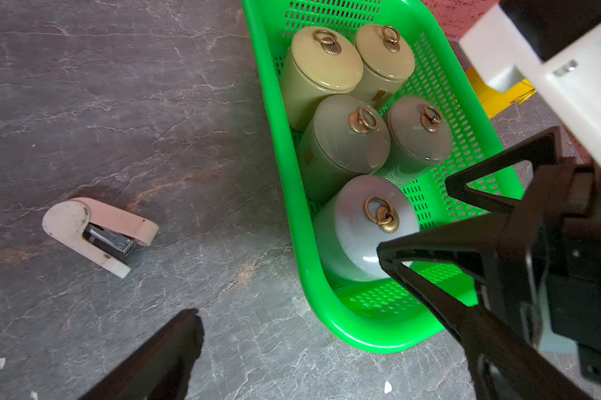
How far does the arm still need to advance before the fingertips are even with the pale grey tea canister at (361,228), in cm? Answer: Roughly 10.6 cm ahead of the tips.
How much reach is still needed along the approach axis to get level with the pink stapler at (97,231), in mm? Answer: Estimated 102 mm.
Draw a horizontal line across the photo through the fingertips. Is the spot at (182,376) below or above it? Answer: In the photo, the spot at (182,376) is below the fingertips.
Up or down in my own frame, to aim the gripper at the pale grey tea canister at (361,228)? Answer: Move the gripper down.
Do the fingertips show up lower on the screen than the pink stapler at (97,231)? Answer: Yes.
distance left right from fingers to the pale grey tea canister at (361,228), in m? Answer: 0.022 m right.
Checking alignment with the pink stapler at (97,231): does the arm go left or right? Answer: I'm going with left.
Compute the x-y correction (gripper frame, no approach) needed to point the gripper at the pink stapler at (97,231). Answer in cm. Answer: You'd move 17.9 cm left and 4.8 cm down.
